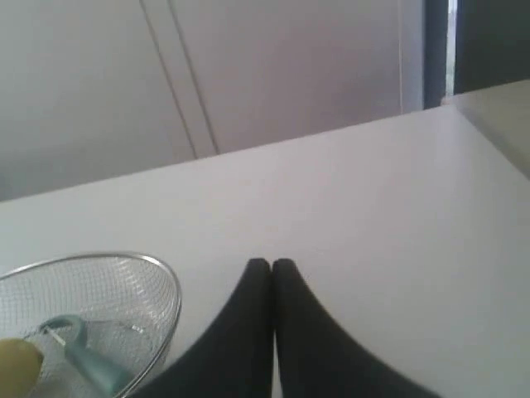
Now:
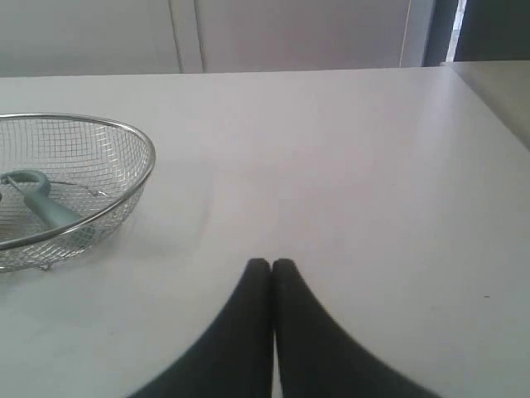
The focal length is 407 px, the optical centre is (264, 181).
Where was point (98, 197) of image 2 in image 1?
[132, 334]
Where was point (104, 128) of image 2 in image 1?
[129, 261]
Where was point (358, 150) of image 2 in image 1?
[378, 229]
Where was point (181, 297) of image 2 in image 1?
out of view
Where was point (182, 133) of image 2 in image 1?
[202, 238]
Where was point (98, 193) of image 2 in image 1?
[132, 329]
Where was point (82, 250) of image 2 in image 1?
out of view
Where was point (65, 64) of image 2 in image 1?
[80, 163]
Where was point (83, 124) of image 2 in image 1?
[108, 260]
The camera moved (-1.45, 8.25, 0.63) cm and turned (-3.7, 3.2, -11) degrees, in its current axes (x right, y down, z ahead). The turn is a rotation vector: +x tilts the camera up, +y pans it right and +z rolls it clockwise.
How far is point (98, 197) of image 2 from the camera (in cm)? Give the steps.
Match in image 1: (132, 334)
Lens distortion: small
Corrected for the turn = (132, 334) rotated by (3.7, -3.2, 11) degrees = (85, 278)
Parallax in y = 278 - 197 = 81 px
Pixels from centre = 278 - 181 = 97 px
Depth = (focal length × move down - pixels from centre × move ahead) / parallax = (407 × 8.25 - 97 × 0.63) / 81 = (3357.75 - 61.11) / 81 = 3296.64 / 81 = 40.7 cm
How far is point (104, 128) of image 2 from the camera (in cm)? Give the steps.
Match in image 1: (129, 261)
Lens distortion: small
Corrected for the turn = (129, 261) rotated by (3.7, -3.2, 11) degrees = (94, 206)
Parallax in y = 206 - 128 = 78 px
Pixels from centre = 206 - 181 = 25 px
Depth = (focal length × move down - pixels from centre × move ahead) / parallax = (407 × 8.25 - 25 × 0.63) / 78 = (3357.75 - 15.75) / 78 = 3342 / 78 = 42.8 cm
